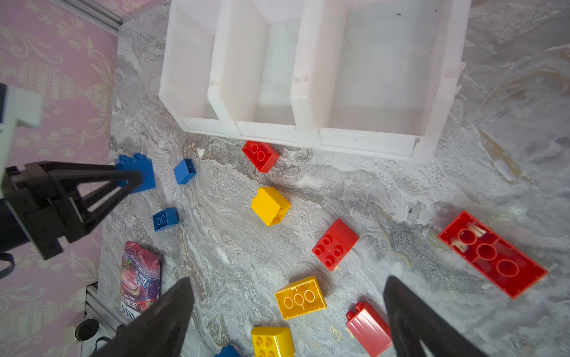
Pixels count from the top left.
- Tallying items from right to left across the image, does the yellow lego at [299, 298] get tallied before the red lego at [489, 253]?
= no
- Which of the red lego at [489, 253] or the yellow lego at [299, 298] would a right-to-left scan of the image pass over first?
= the red lego
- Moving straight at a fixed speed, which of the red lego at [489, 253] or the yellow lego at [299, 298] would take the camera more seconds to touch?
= the yellow lego
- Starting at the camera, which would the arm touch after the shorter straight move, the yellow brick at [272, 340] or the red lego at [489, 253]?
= the red lego
